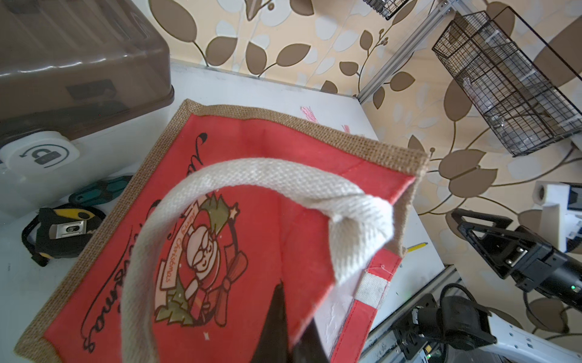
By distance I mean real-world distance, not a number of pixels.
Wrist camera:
Q: Give an estimate of the distance between point [144, 122] and point [232, 84]. A rough figure will do. Tell me briefly.
A: 34 cm
Q: how far apart point [428, 115] and point [436, 125]
A rough figure will do. Tell me briefly.
A: Estimated: 5 cm.
Q: How far off is point [232, 84] from whoever took this picture? A rough figure will do. Tell me briefly.
A: 58 cm.
Q: how far away is point [64, 144] from the camera in this shot
A rough figure will do. Answer in a sentence.
A: It's about 21 cm away.
